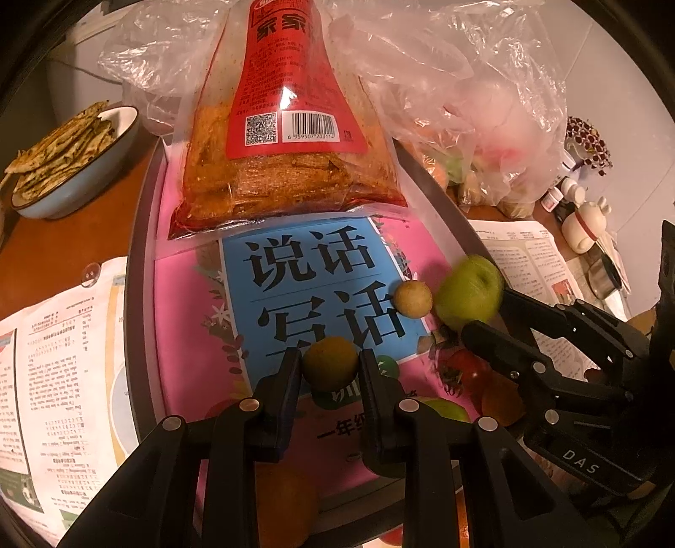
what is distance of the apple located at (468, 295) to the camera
13.5 centimeters.
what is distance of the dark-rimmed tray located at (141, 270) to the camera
12.2 centimeters.
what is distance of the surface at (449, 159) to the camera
21.4 centimeters.
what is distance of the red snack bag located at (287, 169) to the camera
14.9 centimeters.
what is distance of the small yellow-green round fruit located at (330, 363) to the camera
11.3 centimeters.
